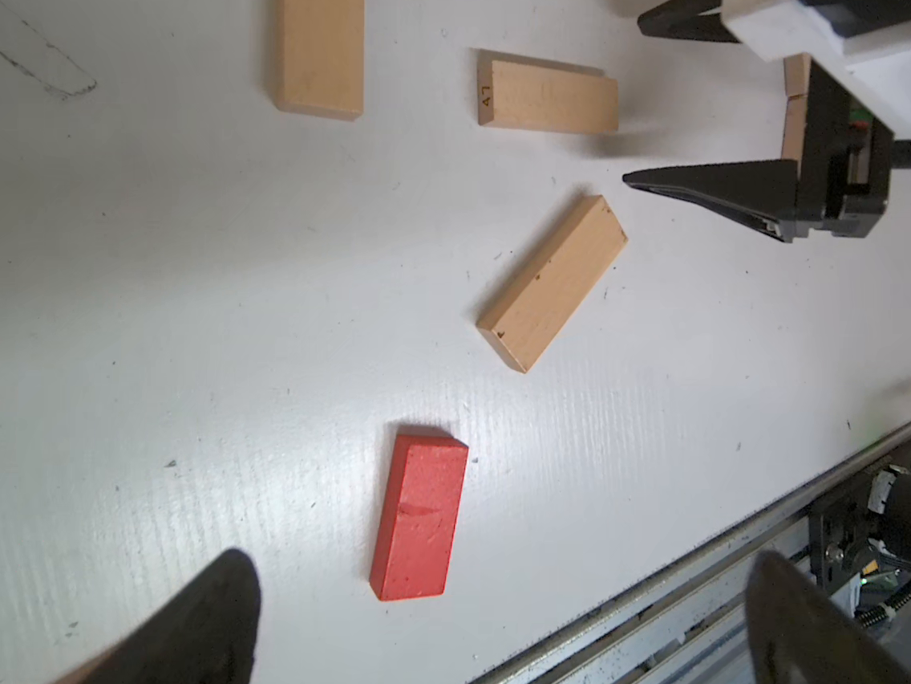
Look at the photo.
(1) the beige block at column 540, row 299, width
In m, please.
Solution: roughly 0.032 m
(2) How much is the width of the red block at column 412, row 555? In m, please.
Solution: roughly 0.032 m
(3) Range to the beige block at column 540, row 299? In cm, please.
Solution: roughly 25.0 cm
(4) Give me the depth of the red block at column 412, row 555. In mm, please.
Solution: roughly 223 mm
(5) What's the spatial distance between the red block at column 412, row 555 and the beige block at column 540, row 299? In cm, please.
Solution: roughly 11.6 cm
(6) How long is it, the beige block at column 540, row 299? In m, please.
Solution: roughly 0.088 m
